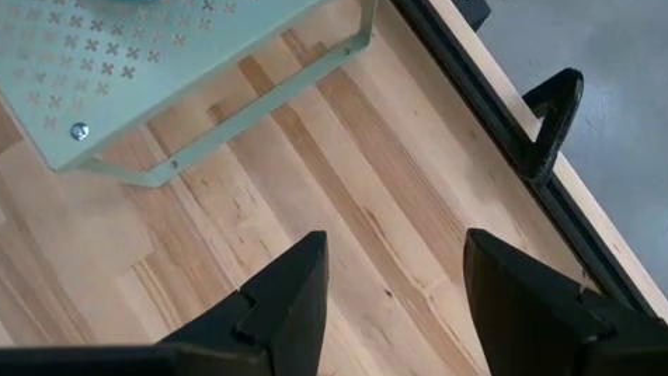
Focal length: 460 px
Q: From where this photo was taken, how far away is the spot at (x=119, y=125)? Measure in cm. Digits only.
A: 24.5
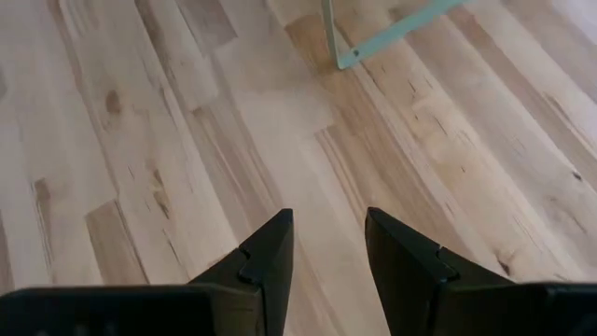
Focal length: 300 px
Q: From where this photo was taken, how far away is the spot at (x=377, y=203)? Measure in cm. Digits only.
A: 25.2
